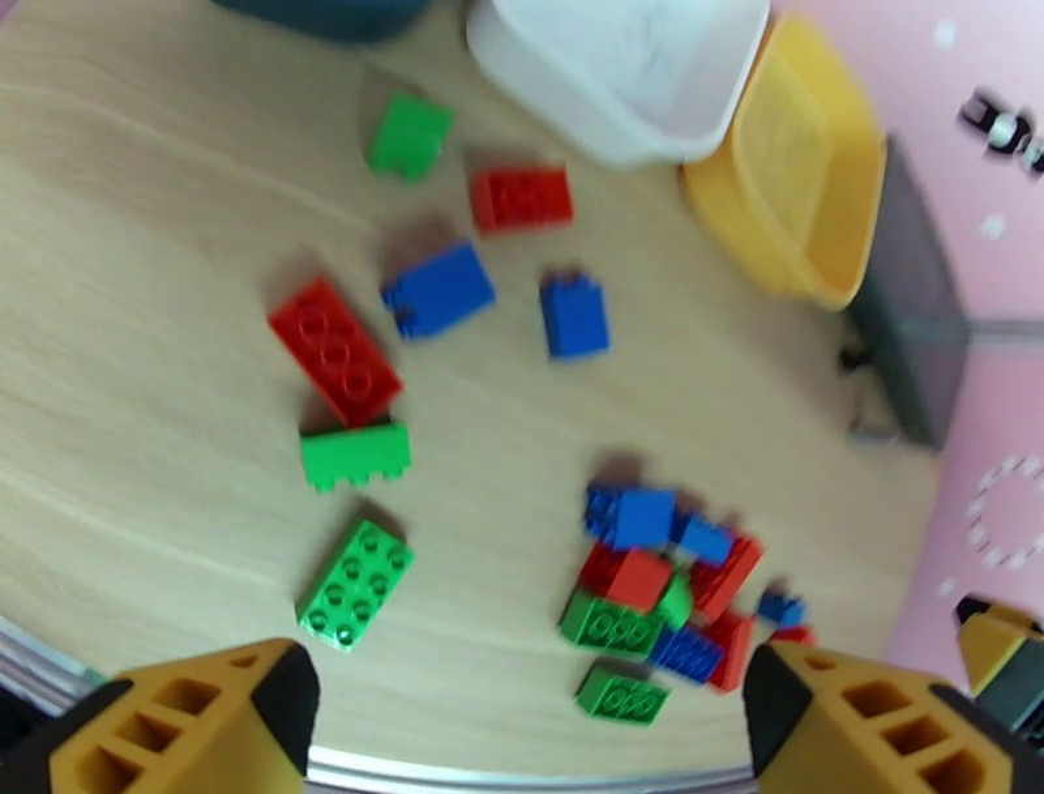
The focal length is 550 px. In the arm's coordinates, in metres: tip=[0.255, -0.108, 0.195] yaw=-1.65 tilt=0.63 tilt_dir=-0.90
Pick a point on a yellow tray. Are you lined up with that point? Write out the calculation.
Yellow tray: pixel (788, 191)
Where the gripper would land if lowered vertically: (347, 484)
Gap right in the image ≈ 0.338 m
Gap up in the image ≈ 0.208 m
Image right, in the arm's axes = (cos(yaw), sin(yaw)) = (cos(-1.65), sin(-1.65)) = (-0.079, -0.997)
Image up, in the arm's axes = (-sin(yaw), cos(yaw)) = (0.997, -0.079)
Move = gap right × image right + gap up × image up = 0.338 × (-0.079, -0.997) + 0.208 × (0.997, -0.079) = (0.181, -0.353) m
Target = tip + move = (0.255, -0.108) + (0.181, -0.353) = (0.436, -0.461) m
Distance to move = √(0.181² + (-0.353)²) = 0.397 m
Lined up (within 0.02 m)? 0.397 ≥ 0.02, so no
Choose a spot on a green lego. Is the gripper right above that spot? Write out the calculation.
Green lego: pixel (367, 563)
Where the gripper would land if lowered vertically: (347, 484)
Gap right in the image ≈ 0.004 m
Gap up in the image ≈ -0.035 m
Image right, in the arm's axes = (cos(yaw), sin(yaw)) = (cos(-1.65), sin(-1.65)) = (-0.079, -0.997)
Image up, in the arm's axes = (-sin(yaw), cos(yaw)) = (0.997, -0.079)
Move = gap right × image right + gap up × image up = 0.004 × (-0.079, -0.997) + (-0.035) × (0.997, -0.079) = (-0.035, -0.001) m
Target = tip + move = (0.255, -0.108) + (-0.035, -0.001) = (0.220, -0.109) m
Distance to move = √((-0.035)² + (-0.001)²) = 0.035 m
Lined up (within 0.02 m)? 0.035 ≥ 0.02, so no
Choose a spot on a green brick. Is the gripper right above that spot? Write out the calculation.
Green brick: pixel (599, 624)
Where the gripper would land if lowered vertically: (347, 484)
Gap right in the image ≈ 0.139 m
Gap up in the image ≈ -0.095 m
Image right, in the arm's axes = (cos(yaw), sin(yaw)) = (cos(-1.65), sin(-1.65)) = (-0.079, -0.997)
Image up, in the arm's axes = (-sin(yaw), cos(yaw)) = (0.997, -0.079)
Move = gap right × image right + gap up × image up = 0.139 × (-0.079, -0.997) + (-0.095) × (0.997, -0.079) = (-0.106, -0.131) m
Target = tip + move = (0.255, -0.108) + (-0.106, -0.131) = (0.149, -0.239) m
Distance to move = √((-0.106)² + (-0.131)²) = 0.169 m
Lined up (within 0.02 m)? 0.169 ≥ 0.02, so no
